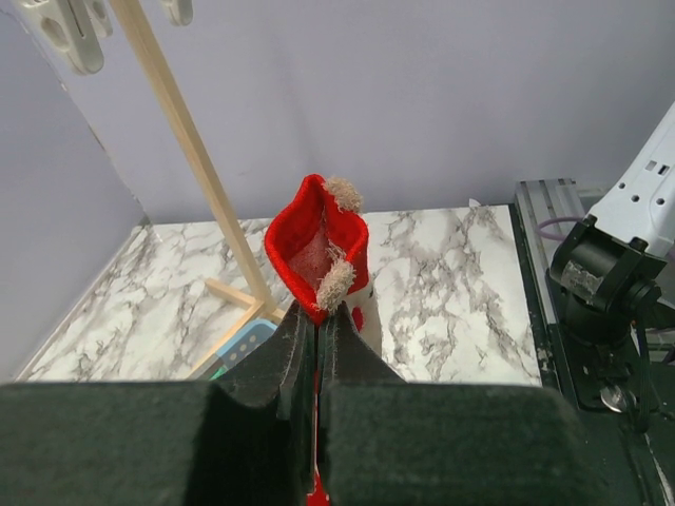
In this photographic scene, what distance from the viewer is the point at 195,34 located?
2.015 ft

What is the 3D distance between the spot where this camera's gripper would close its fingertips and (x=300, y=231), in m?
0.030

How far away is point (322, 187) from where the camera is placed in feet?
0.518

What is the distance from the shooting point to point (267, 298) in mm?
557

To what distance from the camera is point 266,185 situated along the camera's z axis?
0.788 m

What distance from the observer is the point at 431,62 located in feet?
1.936

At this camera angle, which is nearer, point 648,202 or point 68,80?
point 648,202

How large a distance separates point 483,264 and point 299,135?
0.370 meters

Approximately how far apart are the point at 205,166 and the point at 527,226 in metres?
0.478

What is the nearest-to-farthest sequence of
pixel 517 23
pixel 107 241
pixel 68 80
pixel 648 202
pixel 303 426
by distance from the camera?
pixel 303 426 → pixel 648 202 → pixel 517 23 → pixel 68 80 → pixel 107 241

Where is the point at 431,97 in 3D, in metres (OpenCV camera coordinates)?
(0.138, -0.244, 0.624)

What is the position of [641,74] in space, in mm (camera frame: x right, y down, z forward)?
(410, -251, 558)

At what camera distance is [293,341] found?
0.331 feet

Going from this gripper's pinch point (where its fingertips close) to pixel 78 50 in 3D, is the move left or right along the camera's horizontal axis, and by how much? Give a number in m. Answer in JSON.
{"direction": "left", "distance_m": 0.103}

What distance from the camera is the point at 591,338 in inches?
17.67

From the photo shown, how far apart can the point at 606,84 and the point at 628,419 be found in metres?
0.447

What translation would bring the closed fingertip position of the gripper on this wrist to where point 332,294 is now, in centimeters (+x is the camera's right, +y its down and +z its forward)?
(0.4, -0.8, -3.0)

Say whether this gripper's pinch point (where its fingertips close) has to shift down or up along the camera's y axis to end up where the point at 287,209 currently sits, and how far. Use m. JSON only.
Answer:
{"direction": "up", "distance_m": 0.037}

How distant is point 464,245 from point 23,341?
2.276ft

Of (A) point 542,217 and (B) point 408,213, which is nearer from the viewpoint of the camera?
(A) point 542,217

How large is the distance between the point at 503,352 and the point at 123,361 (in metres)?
0.515

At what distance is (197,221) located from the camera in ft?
2.899

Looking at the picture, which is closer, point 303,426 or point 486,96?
point 303,426

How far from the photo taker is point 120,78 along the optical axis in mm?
682

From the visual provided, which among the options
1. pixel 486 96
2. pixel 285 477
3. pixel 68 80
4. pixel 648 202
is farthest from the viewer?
pixel 68 80

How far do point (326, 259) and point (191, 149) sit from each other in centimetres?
31.0

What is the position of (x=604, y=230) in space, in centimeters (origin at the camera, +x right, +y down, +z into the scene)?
(24.6, -2.6, 38.1)
